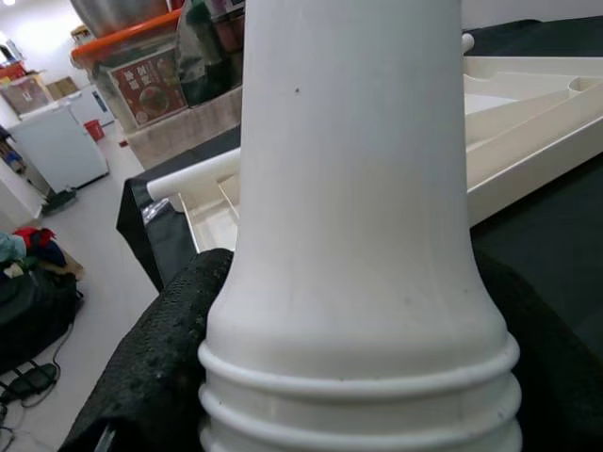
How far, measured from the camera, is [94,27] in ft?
3.579

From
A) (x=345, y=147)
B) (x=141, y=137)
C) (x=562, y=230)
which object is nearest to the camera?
(x=345, y=147)

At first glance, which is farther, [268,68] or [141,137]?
[141,137]

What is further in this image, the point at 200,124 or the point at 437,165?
the point at 200,124

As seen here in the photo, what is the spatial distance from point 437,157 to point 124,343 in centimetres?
5.9

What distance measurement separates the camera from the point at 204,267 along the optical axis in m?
0.075

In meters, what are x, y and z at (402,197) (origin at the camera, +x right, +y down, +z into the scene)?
(0.015, -0.004, 0.058)

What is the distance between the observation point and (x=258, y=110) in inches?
2.53

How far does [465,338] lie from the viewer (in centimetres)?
6.0

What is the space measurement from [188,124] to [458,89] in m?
1.190

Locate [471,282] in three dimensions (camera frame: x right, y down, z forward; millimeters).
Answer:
(28, 10, 64)

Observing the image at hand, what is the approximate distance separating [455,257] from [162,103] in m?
1.234

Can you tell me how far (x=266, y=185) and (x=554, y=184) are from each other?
361mm

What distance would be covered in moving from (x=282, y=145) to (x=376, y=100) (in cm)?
1.6

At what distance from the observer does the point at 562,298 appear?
0.246 meters

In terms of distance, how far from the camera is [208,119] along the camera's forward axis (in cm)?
117.6

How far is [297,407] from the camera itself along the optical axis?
57 millimetres

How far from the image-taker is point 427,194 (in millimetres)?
60

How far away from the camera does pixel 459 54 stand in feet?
0.212

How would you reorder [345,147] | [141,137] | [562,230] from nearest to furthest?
[345,147] < [562,230] < [141,137]

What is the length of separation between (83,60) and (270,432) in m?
1.256

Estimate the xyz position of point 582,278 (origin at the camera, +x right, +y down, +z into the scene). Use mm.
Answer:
(186, 35, 254)
